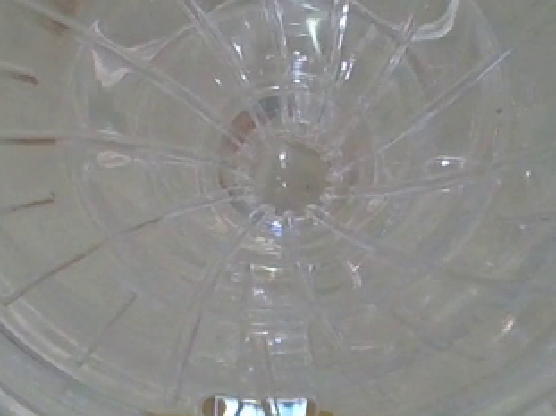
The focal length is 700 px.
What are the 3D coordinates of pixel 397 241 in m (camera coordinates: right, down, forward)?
(0.020, 0.006, 0.120)

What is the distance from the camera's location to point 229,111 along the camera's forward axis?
0.416 feet

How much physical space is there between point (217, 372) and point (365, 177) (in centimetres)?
4.2

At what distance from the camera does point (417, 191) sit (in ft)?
0.399

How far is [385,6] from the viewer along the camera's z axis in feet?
0.417

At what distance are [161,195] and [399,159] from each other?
4.2 centimetres

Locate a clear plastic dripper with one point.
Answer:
[290, 104]

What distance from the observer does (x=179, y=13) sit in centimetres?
12.8

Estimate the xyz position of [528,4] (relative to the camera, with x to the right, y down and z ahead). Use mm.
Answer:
(43, -35, 123)

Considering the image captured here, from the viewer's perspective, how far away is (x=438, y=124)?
0.123 m

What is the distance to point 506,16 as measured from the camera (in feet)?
0.406

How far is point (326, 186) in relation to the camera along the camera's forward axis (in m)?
0.124

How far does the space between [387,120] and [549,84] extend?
27 millimetres

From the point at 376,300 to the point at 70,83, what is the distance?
6.6cm

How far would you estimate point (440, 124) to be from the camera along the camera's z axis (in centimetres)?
12.3
